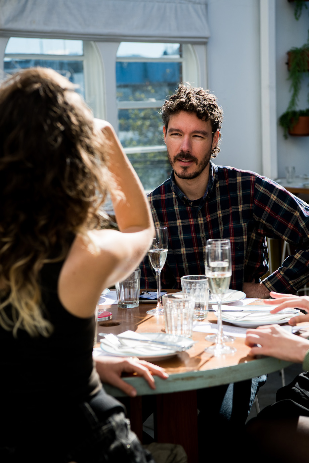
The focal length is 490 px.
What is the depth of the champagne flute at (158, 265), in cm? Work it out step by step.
Endpoints: (159, 226), (153, 314)
Real span ≈ 28.7 cm
Span in the image = sqrt((159 - 153)^2 + (314 - 226)^2) = 88 px
Distance from the camera = focal length * real span / span in the image = 490 * 28.7 / 88 = 159.8 cm
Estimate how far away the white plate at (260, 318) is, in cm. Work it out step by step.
Endpoints: (221, 313), (299, 313)
Real span ≈ 21.5 cm
Span in the image = 299 - 221 = 78 px
Distance from the camera = focal length * real span / span in the image = 490 * 21.5 / 78 = 135.1 cm
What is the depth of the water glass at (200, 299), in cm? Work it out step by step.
Endpoints: (193, 274), (199, 320)
Real span ≈ 13.4 cm
Span in the image = sqrt((199 - 193)^2 + (320 - 274)^2) = 46 px
Distance from the camera = focal length * real span / span in the image = 490 * 13.4 / 46 = 142.7 cm
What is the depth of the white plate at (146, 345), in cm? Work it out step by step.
Endpoints: (99, 340), (191, 347)
Real span ≈ 21.4 cm
Span in the image = sqrt((191 - 99)^2 + (347 - 340)^2) = 92 px
Distance from the camera = focal length * real span / span in the image = 490 * 21.4 / 92 = 114.0 cm
